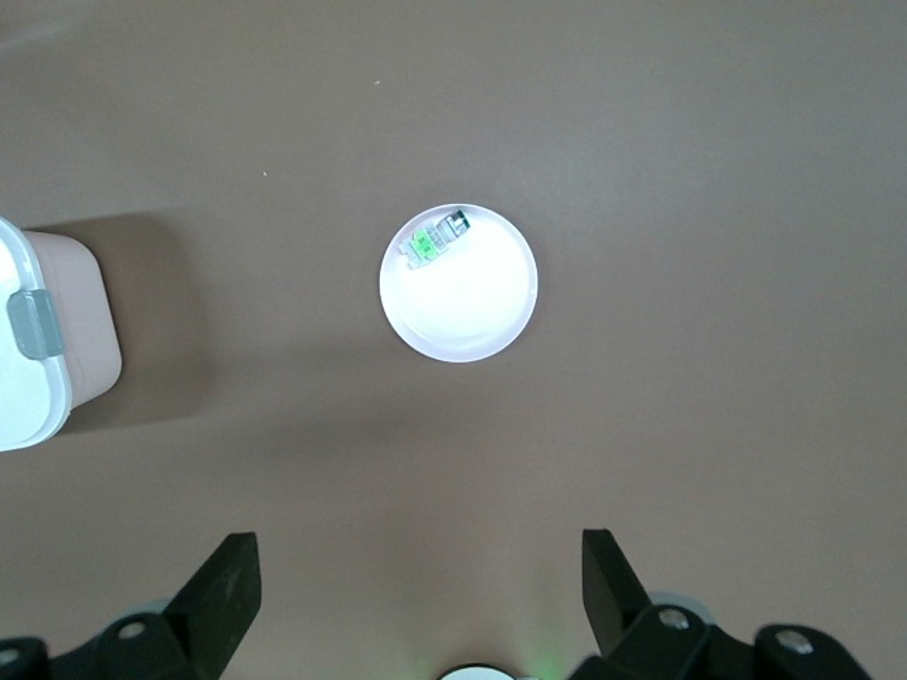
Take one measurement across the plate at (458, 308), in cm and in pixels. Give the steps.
Actual size ≈ 18.5 cm
Edges: (380, 283), (537, 283)
Size in the image = 537 − 380 = 157 px
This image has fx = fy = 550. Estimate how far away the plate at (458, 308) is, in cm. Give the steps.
Depth = focal length × actual size ÷ size in the image = 550 × 18.5 ÷ 157 = 64.8 cm
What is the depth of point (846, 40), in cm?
60.3
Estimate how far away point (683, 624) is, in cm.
10.1
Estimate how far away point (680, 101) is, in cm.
61.8
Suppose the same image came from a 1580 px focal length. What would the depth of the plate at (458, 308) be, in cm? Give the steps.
Depth = focal length × actual size ÷ size in the image = 1580 × 18.5 ÷ 157 = 186.2 cm
